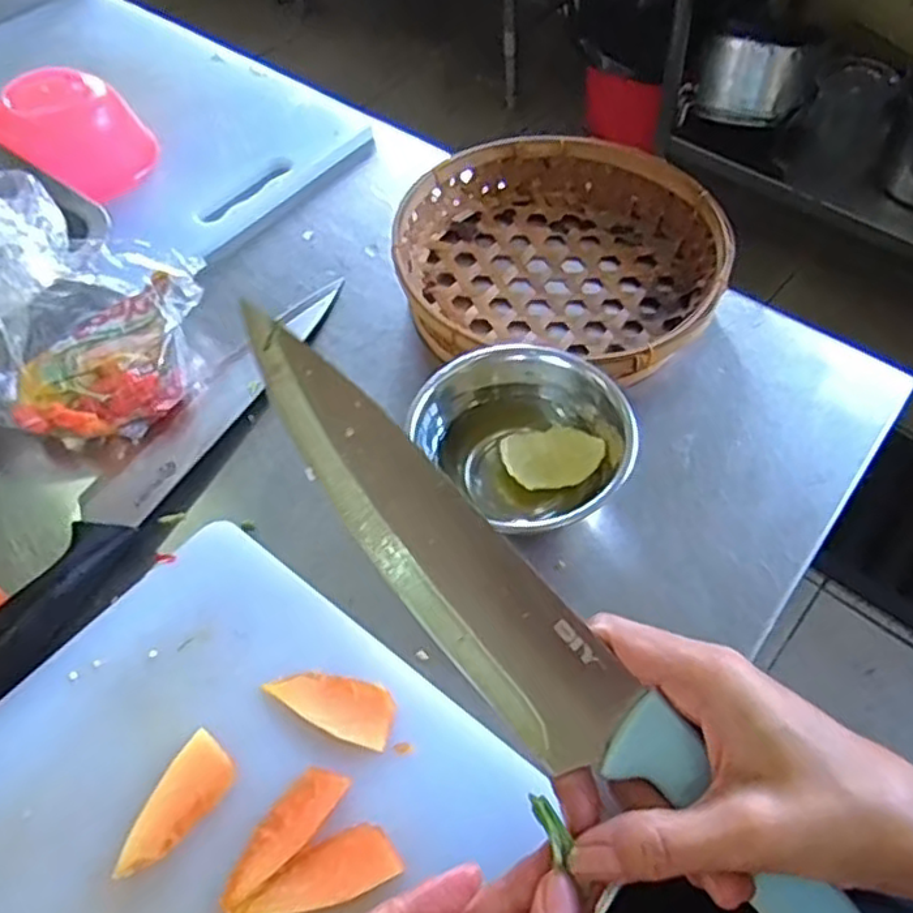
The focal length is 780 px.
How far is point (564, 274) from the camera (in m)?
0.467
